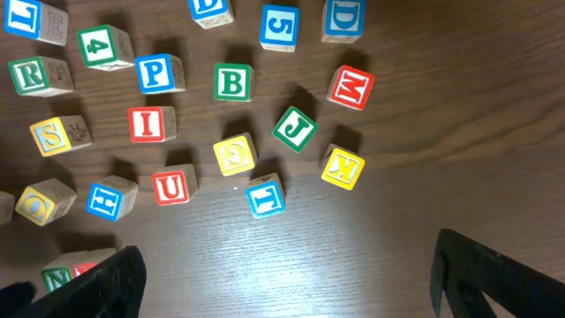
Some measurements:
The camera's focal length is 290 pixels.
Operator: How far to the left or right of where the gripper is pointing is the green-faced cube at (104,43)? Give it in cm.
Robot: Left 14.9 cm.
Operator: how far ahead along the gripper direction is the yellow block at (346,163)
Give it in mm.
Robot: Approx. 155 mm.
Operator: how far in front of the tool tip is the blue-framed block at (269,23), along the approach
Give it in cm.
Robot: Approx. 18.5 cm.
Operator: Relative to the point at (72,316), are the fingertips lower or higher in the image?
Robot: Higher.
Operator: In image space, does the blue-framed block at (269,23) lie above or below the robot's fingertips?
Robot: Above.
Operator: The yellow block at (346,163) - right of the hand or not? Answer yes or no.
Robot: Yes.
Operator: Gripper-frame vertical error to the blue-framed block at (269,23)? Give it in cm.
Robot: Up 7.4 cm.
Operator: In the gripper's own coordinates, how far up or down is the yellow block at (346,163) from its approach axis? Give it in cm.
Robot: Down 3.8 cm.
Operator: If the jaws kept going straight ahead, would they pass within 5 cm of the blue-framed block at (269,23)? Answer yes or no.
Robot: No.
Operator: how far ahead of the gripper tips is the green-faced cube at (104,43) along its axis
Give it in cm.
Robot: Approx. 18.4 cm.
